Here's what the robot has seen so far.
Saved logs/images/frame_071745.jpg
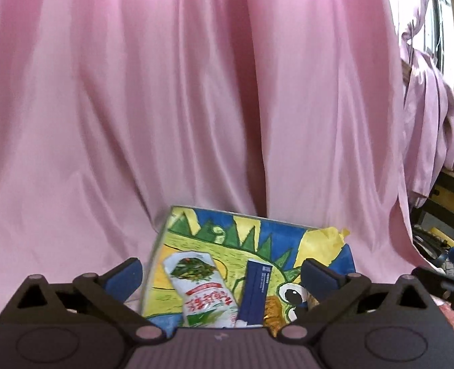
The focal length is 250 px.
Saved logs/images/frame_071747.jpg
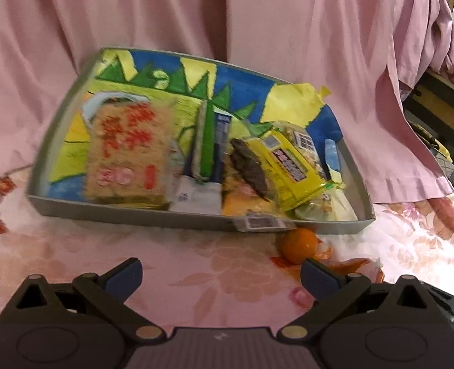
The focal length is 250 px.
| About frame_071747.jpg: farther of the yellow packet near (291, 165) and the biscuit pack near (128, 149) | the yellow packet |
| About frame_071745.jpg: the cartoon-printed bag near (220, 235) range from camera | 0.45 metres |
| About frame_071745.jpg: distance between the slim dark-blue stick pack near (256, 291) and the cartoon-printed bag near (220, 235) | 0.13 metres |
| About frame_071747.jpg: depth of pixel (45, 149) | 0.18 metres |
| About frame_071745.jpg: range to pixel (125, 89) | 0.33 metres |
